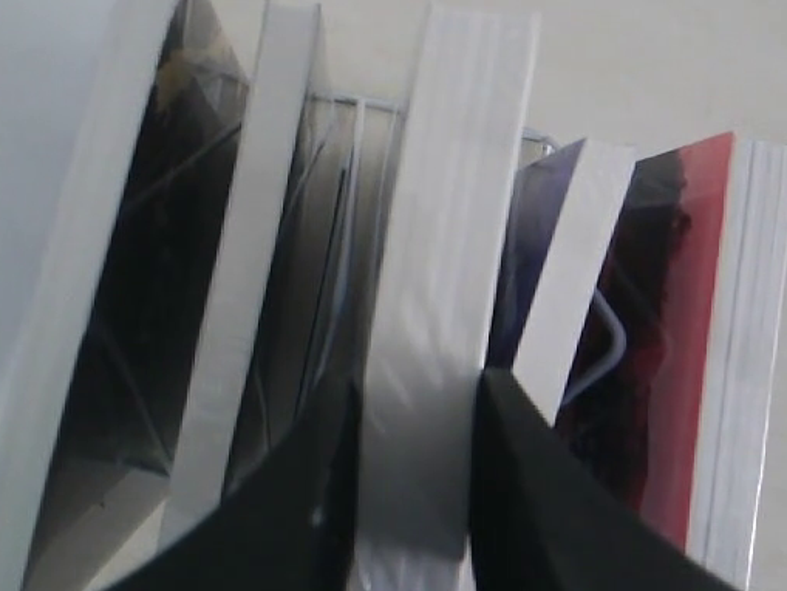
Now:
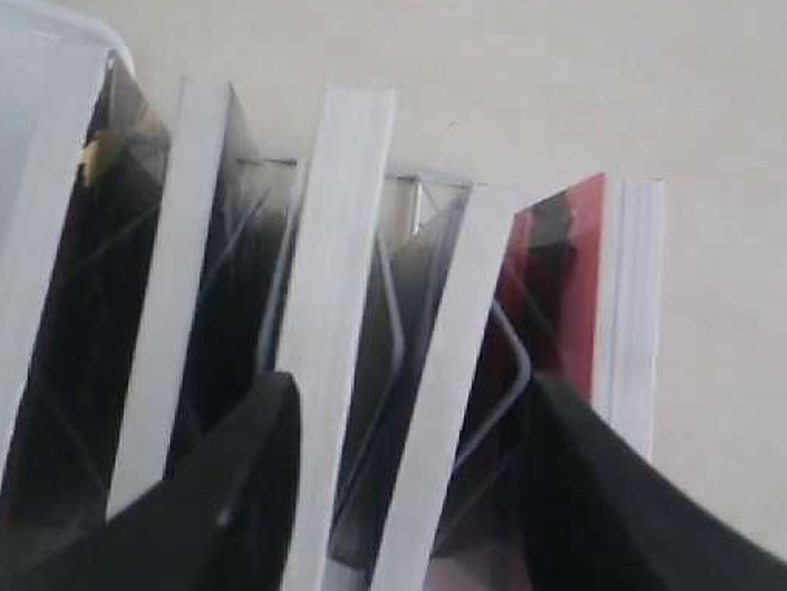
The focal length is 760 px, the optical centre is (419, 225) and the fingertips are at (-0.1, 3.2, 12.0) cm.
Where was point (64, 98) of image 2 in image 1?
[137, 9]
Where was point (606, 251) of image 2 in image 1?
[730, 221]
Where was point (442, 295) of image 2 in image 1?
[544, 262]
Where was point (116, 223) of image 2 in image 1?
[181, 154]
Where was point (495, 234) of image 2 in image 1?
[609, 196]
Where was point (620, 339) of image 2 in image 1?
[739, 321]
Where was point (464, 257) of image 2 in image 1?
[571, 220]
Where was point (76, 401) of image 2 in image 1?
[134, 343]
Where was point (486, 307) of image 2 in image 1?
[594, 278]
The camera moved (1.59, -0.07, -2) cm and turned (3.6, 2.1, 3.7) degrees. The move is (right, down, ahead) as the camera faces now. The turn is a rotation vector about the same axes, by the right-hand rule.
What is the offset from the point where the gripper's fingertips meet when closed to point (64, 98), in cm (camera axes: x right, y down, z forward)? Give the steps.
Same point in image 1: (137, 9)
Lens distortion: small
Without the rotation = (137, 9) rotated by (-3.6, -2.1, -3.7) degrees = (97, 76)
Parallax in x = 97 - 64 = 33 px
Pixels from centre = 97 - 419 = -322 px
Depth = (focal length * move right - pixels from centre * move ahead) / parallax = (760 * 1.59 - (-322) * (-2)) / 33 = (1208.4 - 644) / 33 = 564.4 / 33 = 17.1 cm
Right of the camera = (x - centre x) * depth / focal length = (64 - 419) * 17.1 / 760 = -8.0 cm
Down from the camera = (y - centre y) * depth / focal length = (98 - 225) * 17.1 / 760 = -2.9 cm
From the fingertips = (right, down, depth) - fingertips = (-8.0, -2.9, 17.1) - (-0.1, 3.2, 12.0) = (-7.9, -6.1, 5.1) cm
Is that point where the fingertips would close? no
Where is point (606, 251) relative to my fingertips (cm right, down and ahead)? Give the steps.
Same point in image 1: (730, 221)
Lens distortion: small
Without the rotation = (730, 221) rotated by (-3.6, -2.1, -3.7) degrees = (699, 250)
Parallax in x = 699 - 606 = 93 px
Pixels from centre = 699 - 419 = 280 px
Depth = (focal length * move right - pixels from centre * move ahead) / parallax = (760 * 1.59 - 280 * (-2)) / 93 = (1208.4 - (-560)) / 93 = 1768.4 / 93 = 19.0 cm
Right of the camera = (x - centre x) * depth / focal length = (606 - 419) * 19.0 / 760 = 4.7 cm
Down from the camera = (y - centre y) * depth / focal length = (251 - 225) * 19.0 / 760 = 0.7 cm
From the fingertips = (right, down, depth) - fingertips = (4.7, 0.7, 19.0) - (-0.1, 3.2, 12.0) = (4.8, -2.5, 7.0) cm
Is that point where the fingertips would close? no
